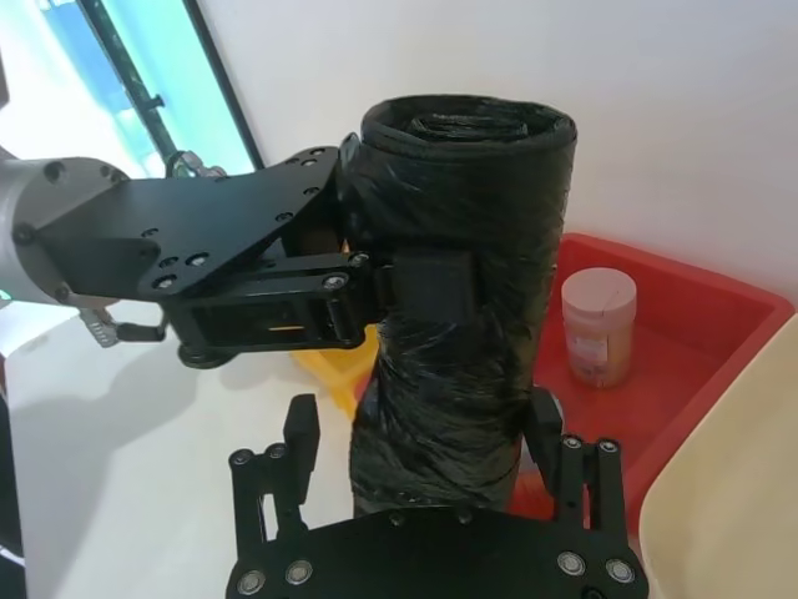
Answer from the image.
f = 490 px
[request] Give an estimate of the overall length of the pink-lidded jar. (Unit: centimetres) Leave out the unit.
[reply] 8.9
[request] What gripper opening do I need for the pink-lidded jar (centimetres)? Leave out the unit.
[reply] 4.4
[request] Along the viewing direction, how far away is the pink-lidded jar (centimetres)? Leave out the unit.
[reply] 33.6
